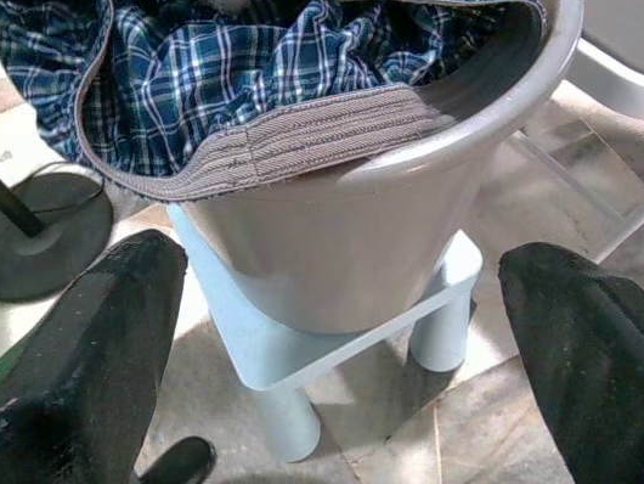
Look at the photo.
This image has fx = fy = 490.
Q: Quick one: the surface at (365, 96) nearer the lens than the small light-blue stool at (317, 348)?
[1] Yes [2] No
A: [1]
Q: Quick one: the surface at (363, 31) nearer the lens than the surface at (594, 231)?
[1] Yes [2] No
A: [1]
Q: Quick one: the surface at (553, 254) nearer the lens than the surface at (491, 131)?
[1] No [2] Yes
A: [2]
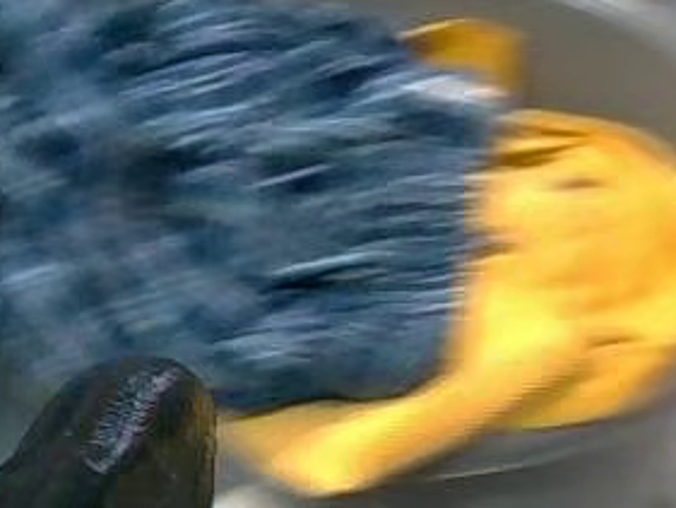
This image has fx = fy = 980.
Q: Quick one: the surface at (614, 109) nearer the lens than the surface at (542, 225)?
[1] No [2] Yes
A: [1]
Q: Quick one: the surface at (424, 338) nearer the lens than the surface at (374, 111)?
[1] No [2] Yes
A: [2]
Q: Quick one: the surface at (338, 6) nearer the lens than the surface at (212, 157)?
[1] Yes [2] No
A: [2]
